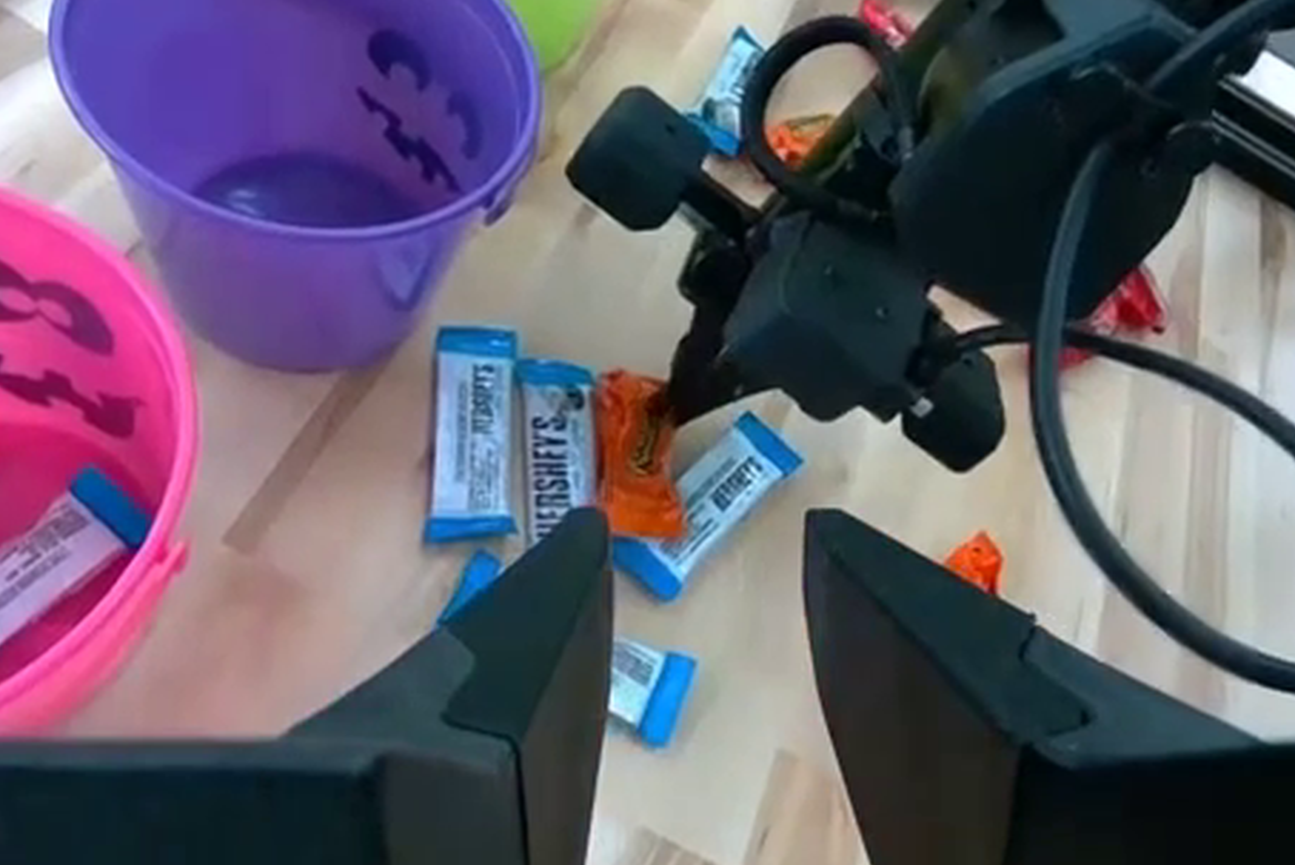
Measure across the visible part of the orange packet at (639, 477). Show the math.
Real span: about 7.0 cm
Endpoints: (633, 376), (643, 536)
Span in pixels = sqrt((643 - 633)^2 + (536 - 376)^2) = 160 px
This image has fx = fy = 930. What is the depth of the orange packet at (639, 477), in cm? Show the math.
Depth = focal length * real span / span in pixels = 930 * 7.0 / 160 = 40.7 cm
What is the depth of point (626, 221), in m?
0.320
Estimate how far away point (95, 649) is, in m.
0.204
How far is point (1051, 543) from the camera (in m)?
0.444
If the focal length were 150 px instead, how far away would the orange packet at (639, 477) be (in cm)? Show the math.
Depth = focal length * real span / span in pixels = 150 * 7.0 / 160 = 6.6 cm
